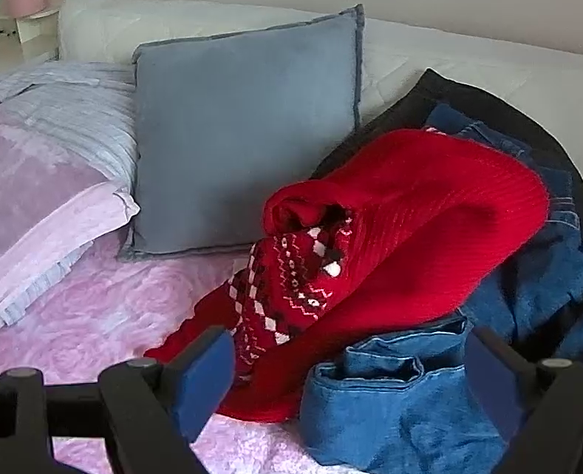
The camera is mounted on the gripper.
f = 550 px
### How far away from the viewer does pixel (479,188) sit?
53.1 centimetres.

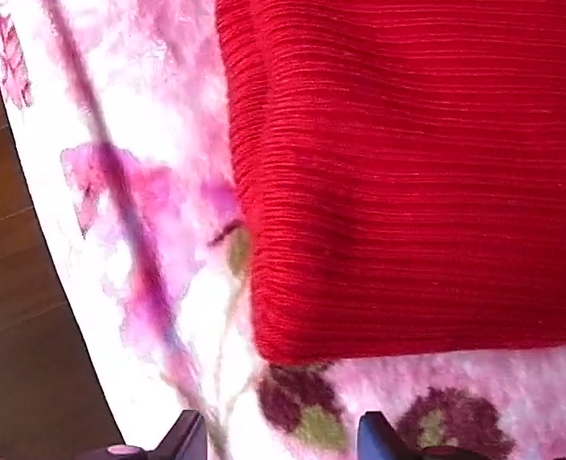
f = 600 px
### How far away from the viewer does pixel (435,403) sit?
22.4 centimetres.

